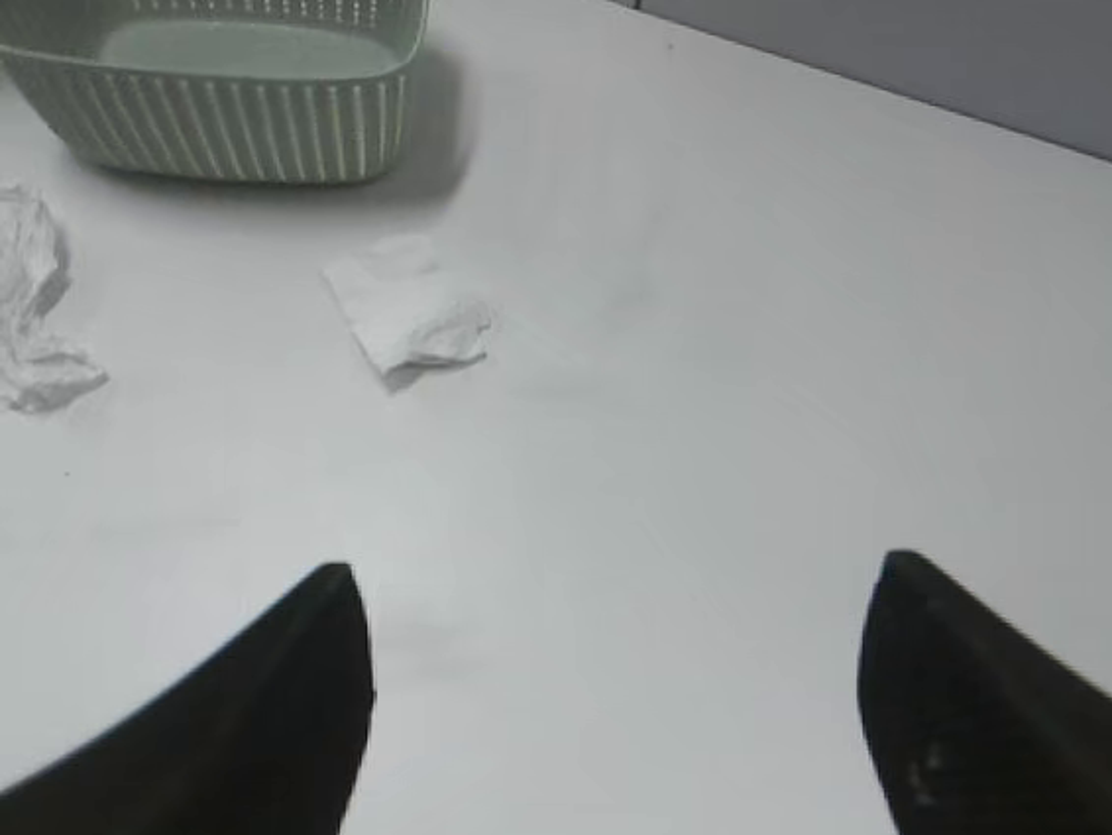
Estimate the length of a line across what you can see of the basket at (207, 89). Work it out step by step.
Actual size ≈ 17.8 cm
Edges: (22, 92), (411, 92)
Apparent size = 411 - 22 = 389 px
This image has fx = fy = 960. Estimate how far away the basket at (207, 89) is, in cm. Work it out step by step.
Distance from the camera = focal length × actual size / apparent size = 960 × 17.8 / 389 = 43.9 cm
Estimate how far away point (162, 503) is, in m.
0.44
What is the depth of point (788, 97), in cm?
60.7
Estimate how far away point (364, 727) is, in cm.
11.7
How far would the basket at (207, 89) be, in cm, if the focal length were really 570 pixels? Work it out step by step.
Distance from the camera = focal length × actual size / apparent size = 570 × 17.8 / 389 = 26.1 cm
